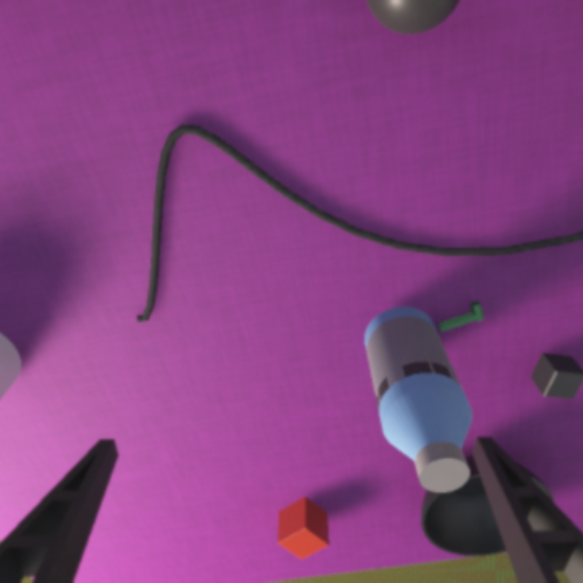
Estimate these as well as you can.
How big is the gap between the gripper tips and the bottle at pixel 420,395? Measure in cm.
About 18.8 centimetres
How much lateral travel brings the tool tip in line with the cube at pixel 557,376? Measure in cm.
Right: 21.9 centimetres
How far must the jaws travel forward to reach the level of the hex key at pixel 463,318? Measure in cm.
About 23.2 centimetres
Say how the jaws should travel, in their own frame, to arrive at the block at pixel 303,528. Measure in cm.
Right: 0.3 centimetres, down: 34.4 centimetres and forward: 19.6 centimetres
How far from the camera would you say the cube at pixel 557,376 is? Measure in cm.
About 40.1 centimetres
